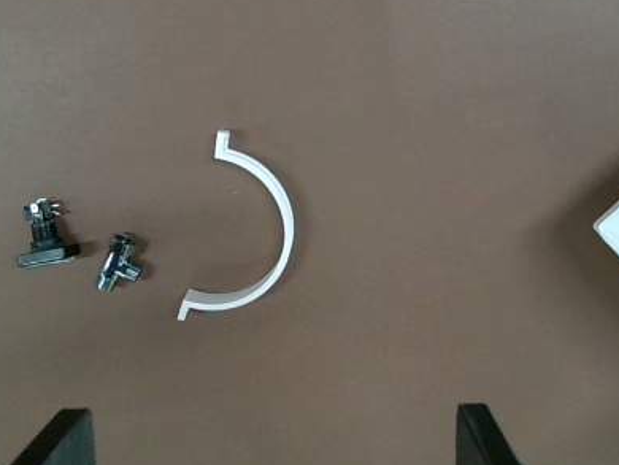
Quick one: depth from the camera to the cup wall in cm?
not in the image
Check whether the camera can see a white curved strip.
yes
